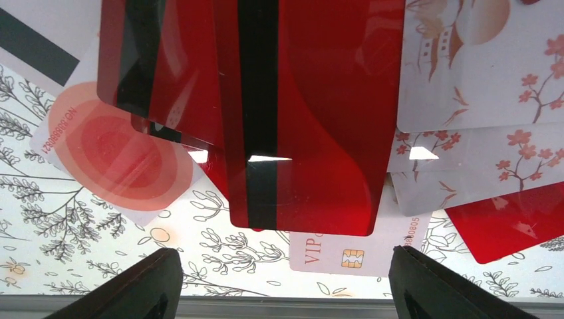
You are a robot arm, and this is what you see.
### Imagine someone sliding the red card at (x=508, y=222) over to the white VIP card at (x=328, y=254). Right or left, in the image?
Left.

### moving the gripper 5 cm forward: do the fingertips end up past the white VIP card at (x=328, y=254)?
Yes.

